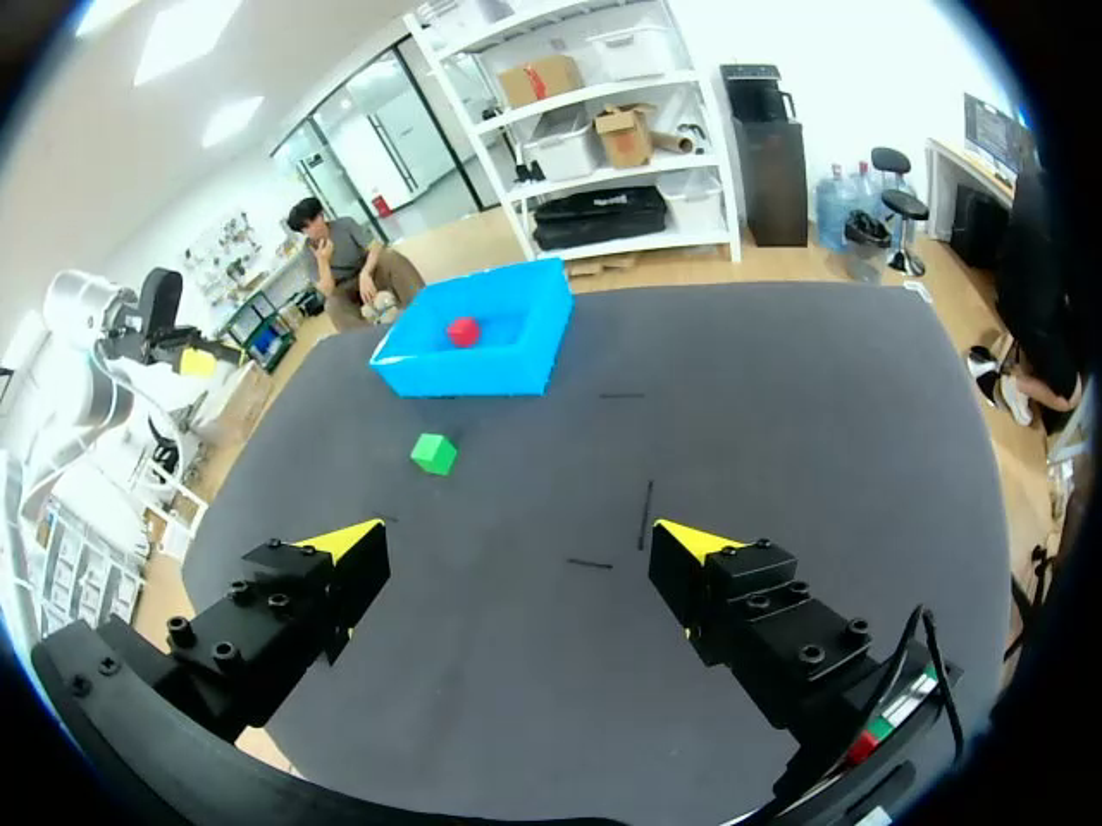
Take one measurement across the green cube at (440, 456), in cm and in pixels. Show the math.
Physical size ≈ 4.4 cm
Endpoints: (416, 444), (454, 463)
Apparent size = sqrt((454 - 416)^2 + (463 - 444)^2) = 42 px
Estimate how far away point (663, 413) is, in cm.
31.5
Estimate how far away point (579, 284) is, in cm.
185.9
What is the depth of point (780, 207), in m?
1.30
